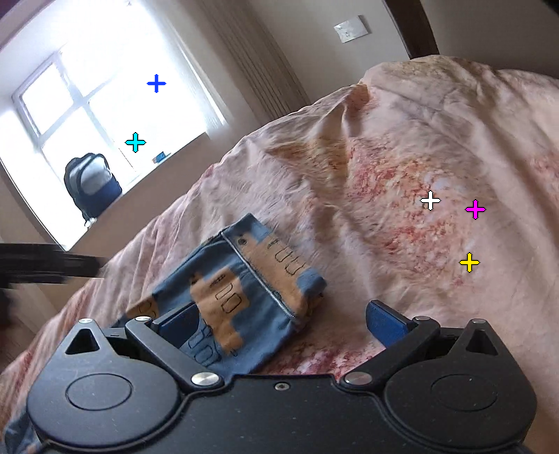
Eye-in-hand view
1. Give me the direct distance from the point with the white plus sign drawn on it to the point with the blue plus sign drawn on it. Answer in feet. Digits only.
7.8
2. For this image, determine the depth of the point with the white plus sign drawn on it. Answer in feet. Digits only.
0.6
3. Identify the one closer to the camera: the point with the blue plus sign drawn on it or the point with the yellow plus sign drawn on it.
point with the yellow plus sign drawn on it
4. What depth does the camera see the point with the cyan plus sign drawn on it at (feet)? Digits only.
6.1
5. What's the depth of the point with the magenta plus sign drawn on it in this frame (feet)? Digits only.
0.5
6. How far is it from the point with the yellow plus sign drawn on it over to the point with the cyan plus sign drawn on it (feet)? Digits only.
7.8
